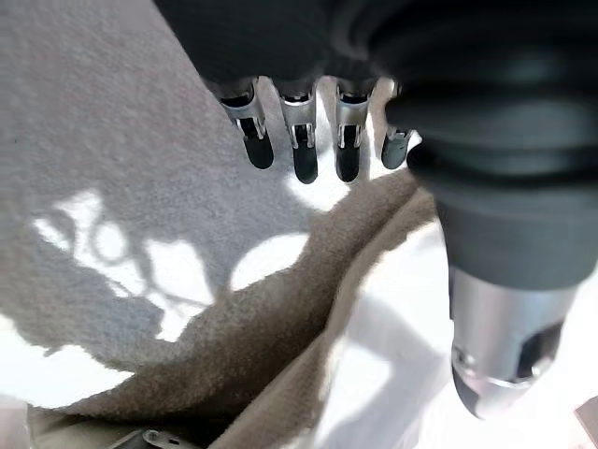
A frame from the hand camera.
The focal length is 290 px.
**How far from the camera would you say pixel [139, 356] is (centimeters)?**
23.4 cm

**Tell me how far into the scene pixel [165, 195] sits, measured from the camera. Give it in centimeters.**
20.4 cm

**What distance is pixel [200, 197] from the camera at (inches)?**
8.2 in

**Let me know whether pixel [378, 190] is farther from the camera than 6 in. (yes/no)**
Yes

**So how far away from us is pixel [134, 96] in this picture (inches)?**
7.3 in

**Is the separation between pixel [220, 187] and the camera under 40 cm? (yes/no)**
Yes

